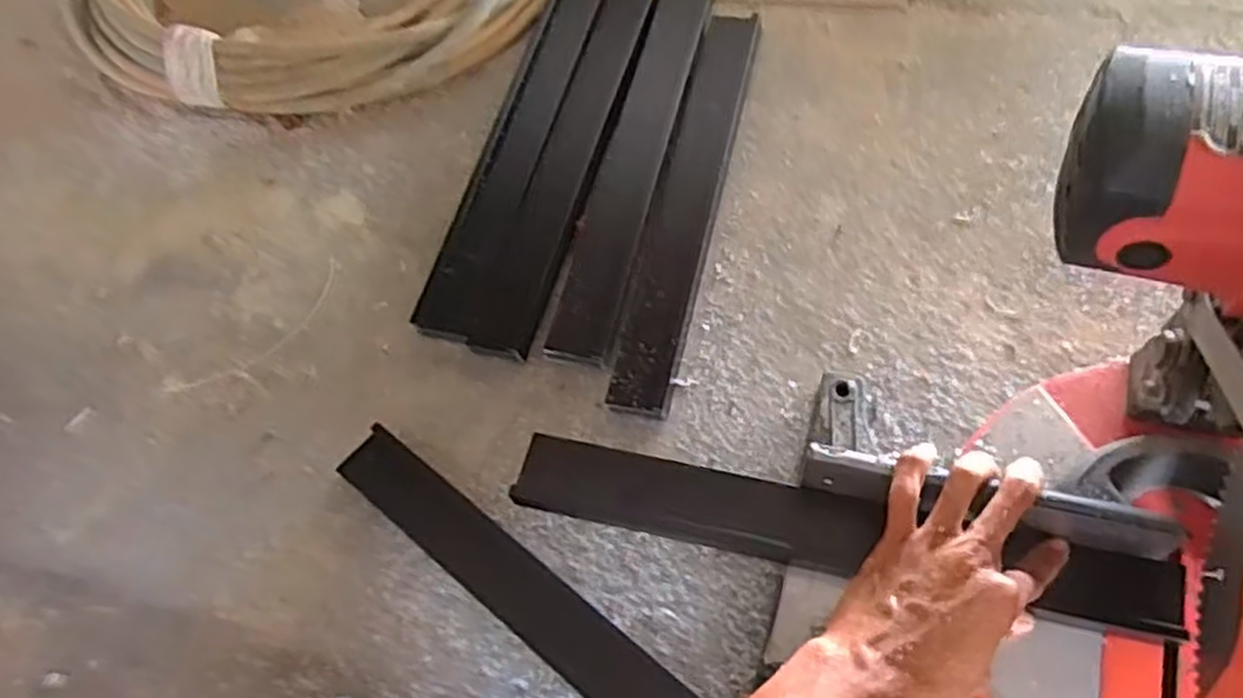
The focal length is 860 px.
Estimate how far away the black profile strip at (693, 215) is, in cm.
69.8
